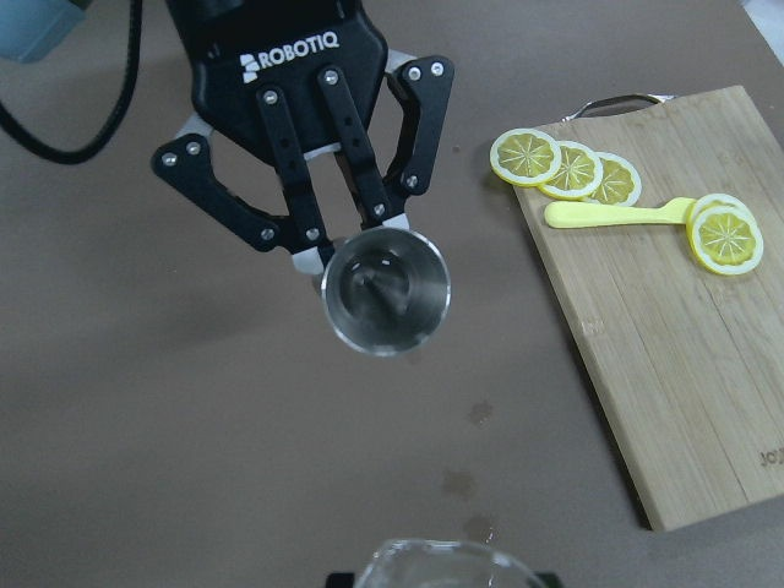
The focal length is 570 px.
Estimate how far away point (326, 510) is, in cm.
38.4
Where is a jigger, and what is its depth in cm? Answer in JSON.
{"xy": [386, 294], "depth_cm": 24.1}
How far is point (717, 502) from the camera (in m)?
0.377
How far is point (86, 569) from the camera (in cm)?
36.5
